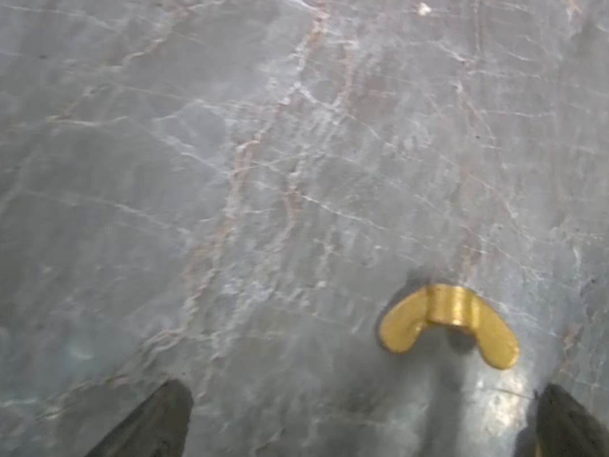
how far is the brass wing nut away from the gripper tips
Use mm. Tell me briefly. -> Something like 33 mm.
